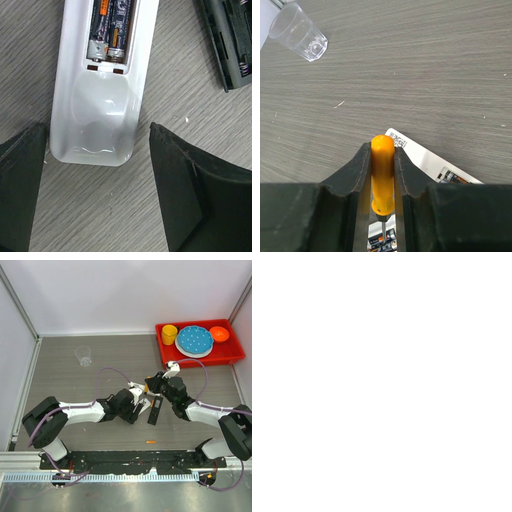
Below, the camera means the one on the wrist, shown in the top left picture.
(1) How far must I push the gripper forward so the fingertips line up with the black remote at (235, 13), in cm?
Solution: Something like 5 centimeters.
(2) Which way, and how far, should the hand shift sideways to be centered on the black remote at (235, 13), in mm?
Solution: Should be 80 millimeters to the right.
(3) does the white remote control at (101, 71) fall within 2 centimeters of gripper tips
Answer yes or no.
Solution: No.
